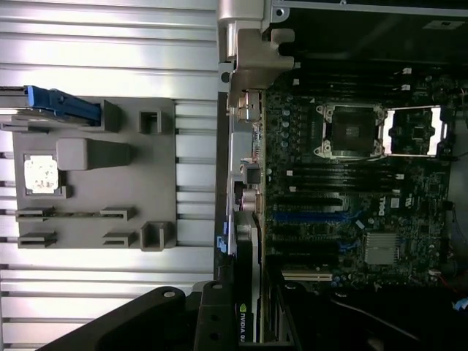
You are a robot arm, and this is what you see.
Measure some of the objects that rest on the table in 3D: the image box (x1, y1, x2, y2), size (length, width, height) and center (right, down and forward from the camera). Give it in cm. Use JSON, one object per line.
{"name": "gray plastic holder", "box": [140, 222, 176, 252], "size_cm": [3.8, 3.7, 4.2], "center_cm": [-10.1, 8.3, 38.5]}

